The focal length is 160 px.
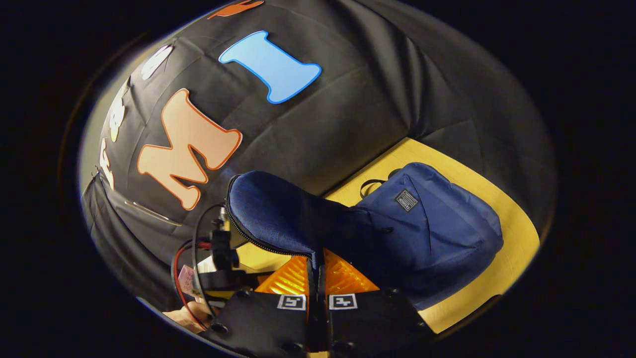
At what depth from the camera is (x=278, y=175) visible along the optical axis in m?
0.435

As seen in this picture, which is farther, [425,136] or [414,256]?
[425,136]

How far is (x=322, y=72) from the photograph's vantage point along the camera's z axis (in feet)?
1.006

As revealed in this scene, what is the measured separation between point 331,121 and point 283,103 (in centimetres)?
13.3

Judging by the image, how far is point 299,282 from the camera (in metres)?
0.089

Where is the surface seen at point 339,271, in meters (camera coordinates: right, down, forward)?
(0.016, 0.076, 0.102)

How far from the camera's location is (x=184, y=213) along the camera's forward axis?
43.3cm

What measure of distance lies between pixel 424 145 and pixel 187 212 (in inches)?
33.16

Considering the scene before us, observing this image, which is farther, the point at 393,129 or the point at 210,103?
the point at 393,129

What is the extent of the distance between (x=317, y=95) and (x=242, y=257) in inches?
28.08

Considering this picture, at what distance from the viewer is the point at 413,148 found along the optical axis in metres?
0.411

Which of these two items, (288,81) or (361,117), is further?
(361,117)

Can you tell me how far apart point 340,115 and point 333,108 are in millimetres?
28

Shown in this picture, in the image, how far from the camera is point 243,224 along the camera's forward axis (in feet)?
0.393

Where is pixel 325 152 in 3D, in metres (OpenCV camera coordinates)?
(0.021, -0.096, 0.426)

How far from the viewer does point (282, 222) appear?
13.2 cm

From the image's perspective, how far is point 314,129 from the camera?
38.3cm

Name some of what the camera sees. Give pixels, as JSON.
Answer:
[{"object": "schoolbag", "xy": [432, 228]}, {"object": "table", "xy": [507, 258]}]
